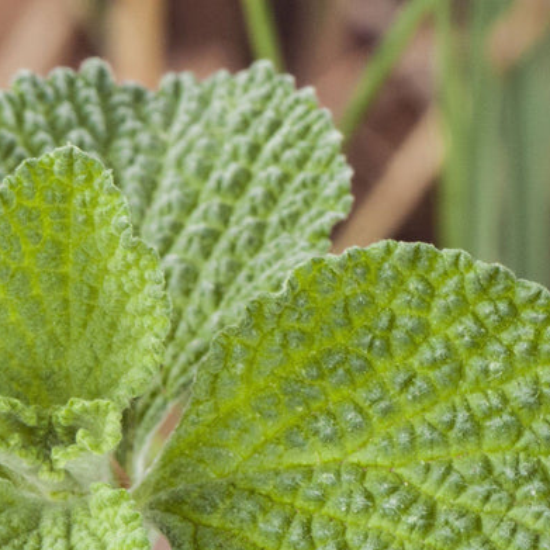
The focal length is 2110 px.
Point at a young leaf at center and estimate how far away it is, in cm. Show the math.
Position in the image: (55, 307)
Edge pixels: (52, 462), (64, 146)
Size in the image = sqrt((64 - 52)^2 + (462 - 146)^2) = 316 px
True size: about 2.7 cm
Distance from the camera = focal length * true size / size in the image = 2110 * 2.7 / 316 = 18.0 cm
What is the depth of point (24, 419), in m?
0.179
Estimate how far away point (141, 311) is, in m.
0.176
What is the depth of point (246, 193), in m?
0.194
